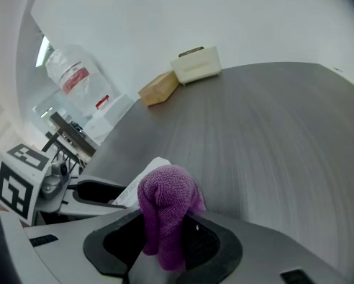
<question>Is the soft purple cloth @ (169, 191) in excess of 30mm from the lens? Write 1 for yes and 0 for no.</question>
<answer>1</answer>
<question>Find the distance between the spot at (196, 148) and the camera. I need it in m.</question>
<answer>Roughly 0.207m from the viewpoint.</answer>
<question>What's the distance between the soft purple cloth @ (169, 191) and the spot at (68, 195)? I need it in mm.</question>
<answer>roughly 136mm</answer>
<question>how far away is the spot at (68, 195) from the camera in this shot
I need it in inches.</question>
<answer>3.4in from the camera.</answer>
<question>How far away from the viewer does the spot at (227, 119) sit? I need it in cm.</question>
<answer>The spot at (227, 119) sits about 23.0cm away.</answer>
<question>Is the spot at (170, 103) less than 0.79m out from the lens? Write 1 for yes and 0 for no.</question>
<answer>1</answer>
